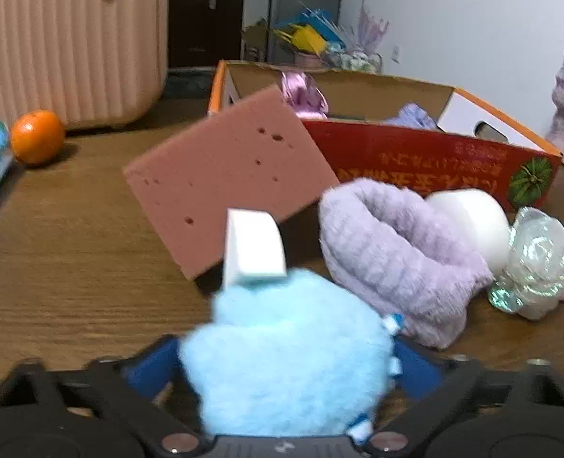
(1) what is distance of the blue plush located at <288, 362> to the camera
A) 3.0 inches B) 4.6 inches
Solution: B)
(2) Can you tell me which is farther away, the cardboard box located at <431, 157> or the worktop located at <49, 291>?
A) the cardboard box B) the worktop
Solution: A)
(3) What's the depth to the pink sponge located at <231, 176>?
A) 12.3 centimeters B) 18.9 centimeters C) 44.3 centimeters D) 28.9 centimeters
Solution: B)
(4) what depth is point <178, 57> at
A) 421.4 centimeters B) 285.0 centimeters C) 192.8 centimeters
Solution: A)
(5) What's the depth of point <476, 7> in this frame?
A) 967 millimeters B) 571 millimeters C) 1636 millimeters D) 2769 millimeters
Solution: A)
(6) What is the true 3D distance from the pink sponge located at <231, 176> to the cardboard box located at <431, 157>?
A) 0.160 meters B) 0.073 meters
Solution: A)
